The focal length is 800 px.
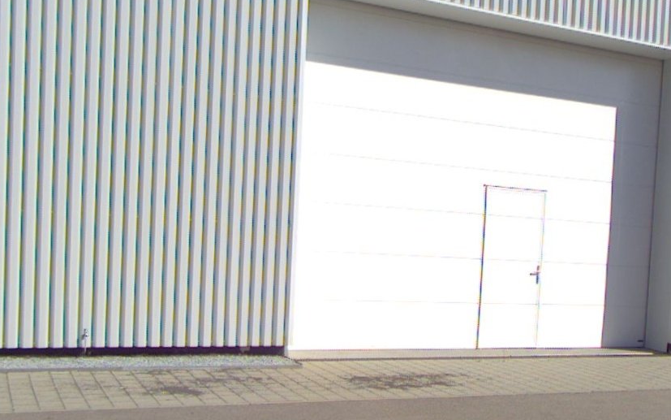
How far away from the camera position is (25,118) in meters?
8.31

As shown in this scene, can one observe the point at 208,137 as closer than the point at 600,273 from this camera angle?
Yes

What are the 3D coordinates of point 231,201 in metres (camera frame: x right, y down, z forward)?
(-1.20, -0.08, 9.26)

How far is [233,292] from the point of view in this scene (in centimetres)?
928

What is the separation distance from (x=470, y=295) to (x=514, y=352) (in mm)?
1097

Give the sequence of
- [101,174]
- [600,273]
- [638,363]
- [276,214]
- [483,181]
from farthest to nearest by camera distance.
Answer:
[600,273] → [483,181] → [638,363] → [276,214] → [101,174]

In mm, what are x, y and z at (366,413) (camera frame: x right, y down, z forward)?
(260, 1670, 6705)

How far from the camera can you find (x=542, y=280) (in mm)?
11953

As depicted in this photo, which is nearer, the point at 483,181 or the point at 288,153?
the point at 288,153

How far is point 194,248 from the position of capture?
9077 millimetres

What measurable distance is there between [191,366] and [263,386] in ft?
3.59

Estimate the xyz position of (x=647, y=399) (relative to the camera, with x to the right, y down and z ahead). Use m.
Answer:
(3.19, 1.86, 8.05)

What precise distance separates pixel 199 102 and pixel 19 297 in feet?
9.25

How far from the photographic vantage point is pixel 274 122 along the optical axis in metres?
9.50

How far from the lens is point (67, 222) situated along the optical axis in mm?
8457

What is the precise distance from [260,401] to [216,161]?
321 cm

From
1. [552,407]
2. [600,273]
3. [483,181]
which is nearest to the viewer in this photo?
[552,407]

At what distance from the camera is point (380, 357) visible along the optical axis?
9626mm

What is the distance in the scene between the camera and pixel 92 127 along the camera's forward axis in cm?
864

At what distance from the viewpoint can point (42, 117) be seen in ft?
27.6

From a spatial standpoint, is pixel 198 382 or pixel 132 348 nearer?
pixel 198 382

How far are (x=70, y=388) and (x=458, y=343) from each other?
19.4ft

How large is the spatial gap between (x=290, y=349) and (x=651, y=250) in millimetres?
6215
